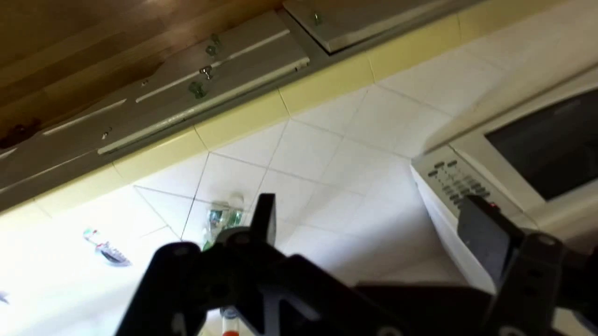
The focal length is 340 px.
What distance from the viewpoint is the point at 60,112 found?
4.482 feet

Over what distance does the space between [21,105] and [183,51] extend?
0.668 metres

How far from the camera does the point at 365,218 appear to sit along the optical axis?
749mm

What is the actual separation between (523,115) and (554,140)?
0.070 meters

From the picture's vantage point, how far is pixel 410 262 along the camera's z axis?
2.798ft

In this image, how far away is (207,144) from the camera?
593 mm

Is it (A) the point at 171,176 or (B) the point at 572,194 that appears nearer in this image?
(B) the point at 572,194

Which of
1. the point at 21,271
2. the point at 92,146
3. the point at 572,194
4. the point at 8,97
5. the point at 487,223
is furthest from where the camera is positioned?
the point at 8,97

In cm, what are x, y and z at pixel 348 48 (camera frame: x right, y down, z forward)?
(8.4, -21.7, 61.2)

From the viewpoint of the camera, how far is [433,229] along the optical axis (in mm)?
803

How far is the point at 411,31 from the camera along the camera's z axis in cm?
54.6

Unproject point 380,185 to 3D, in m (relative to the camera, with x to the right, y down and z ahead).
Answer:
(0.163, 0.034, 0.706)

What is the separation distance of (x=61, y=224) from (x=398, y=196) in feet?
2.198

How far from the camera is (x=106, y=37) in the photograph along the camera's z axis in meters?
1.248

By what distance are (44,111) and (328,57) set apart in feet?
4.272

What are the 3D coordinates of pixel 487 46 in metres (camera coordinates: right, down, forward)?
(0.315, -0.207, 0.580)

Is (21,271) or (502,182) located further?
(21,271)

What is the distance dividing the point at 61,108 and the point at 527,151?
1556 mm

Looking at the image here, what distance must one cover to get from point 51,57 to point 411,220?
136.5 centimetres

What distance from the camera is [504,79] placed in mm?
618

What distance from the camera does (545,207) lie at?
0.511 meters

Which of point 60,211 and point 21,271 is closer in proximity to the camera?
point 60,211

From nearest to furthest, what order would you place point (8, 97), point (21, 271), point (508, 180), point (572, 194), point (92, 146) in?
point (572, 194) → point (508, 180) → point (92, 146) → point (21, 271) → point (8, 97)
